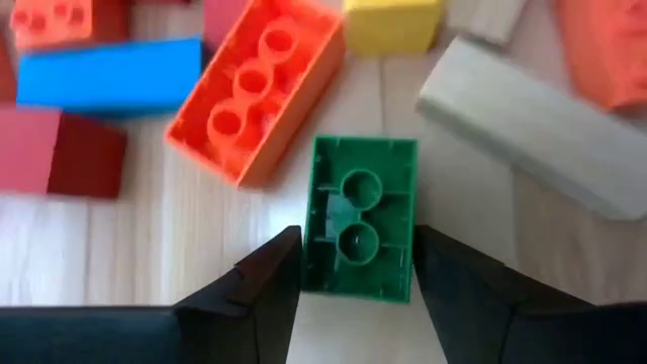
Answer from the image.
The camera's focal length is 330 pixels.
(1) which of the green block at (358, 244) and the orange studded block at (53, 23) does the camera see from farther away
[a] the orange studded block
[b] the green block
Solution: [a] the orange studded block
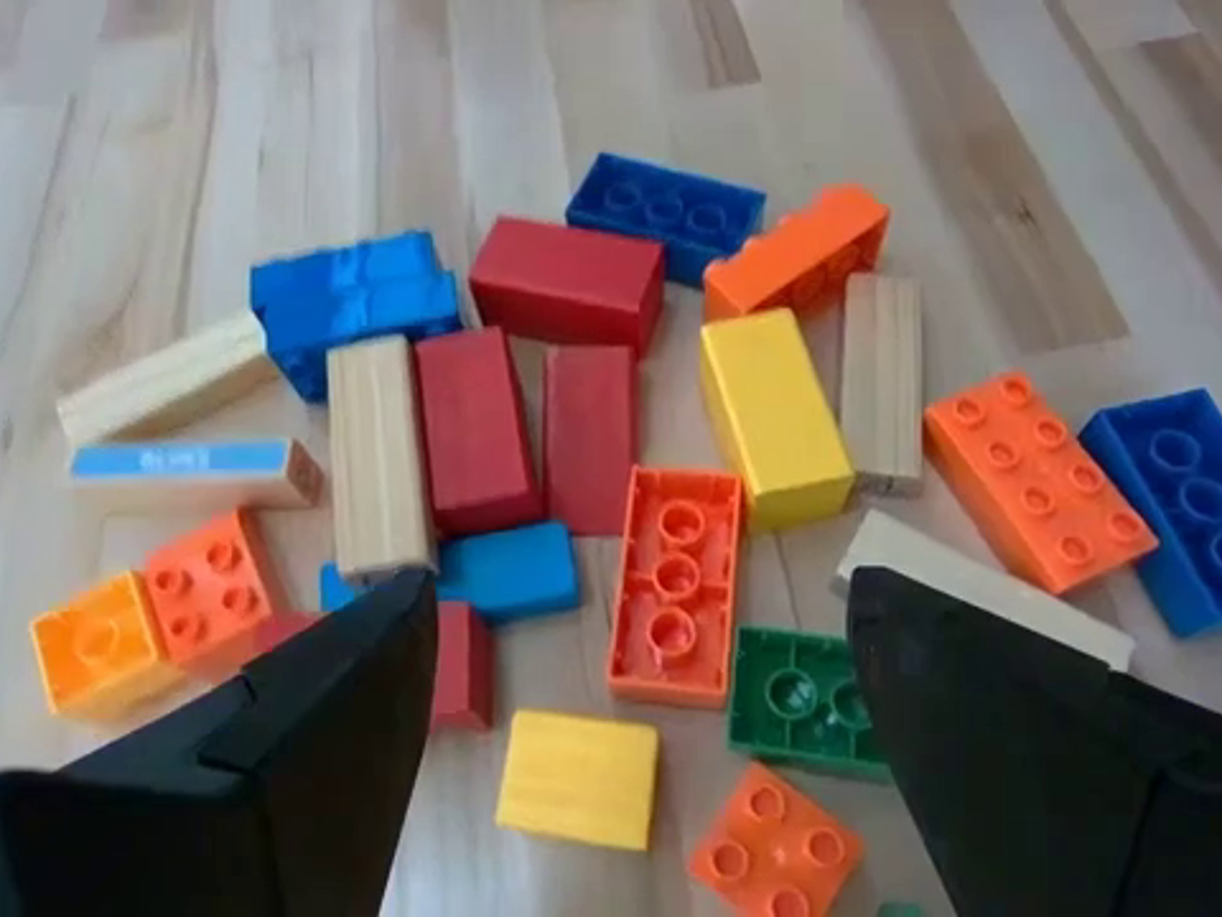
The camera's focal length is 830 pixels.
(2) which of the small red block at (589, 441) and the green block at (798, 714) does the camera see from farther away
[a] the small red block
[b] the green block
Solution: [a] the small red block
